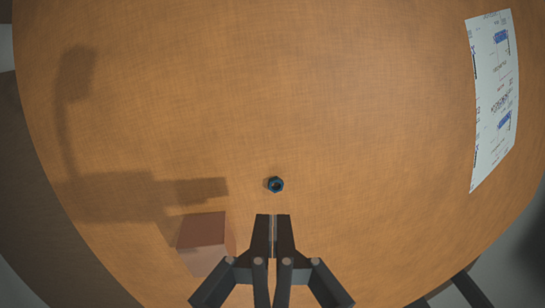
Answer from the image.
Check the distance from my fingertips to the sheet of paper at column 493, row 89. 37.8cm
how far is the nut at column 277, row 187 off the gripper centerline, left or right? Right by 0.4cm
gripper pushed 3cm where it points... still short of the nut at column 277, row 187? Yes
